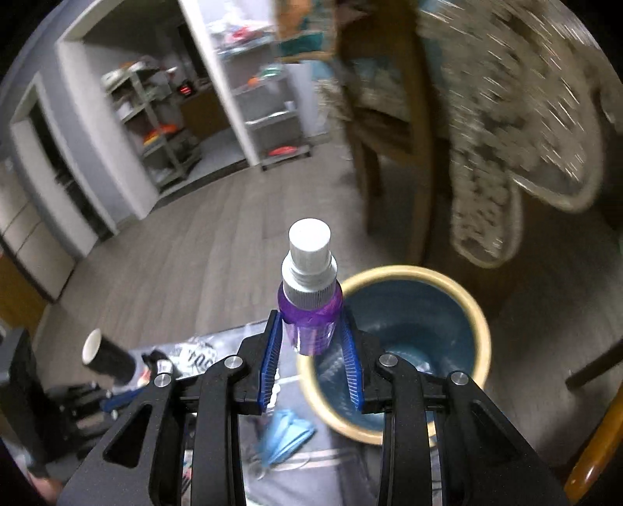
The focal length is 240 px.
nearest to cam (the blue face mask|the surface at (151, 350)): The blue face mask
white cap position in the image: (309, 296)
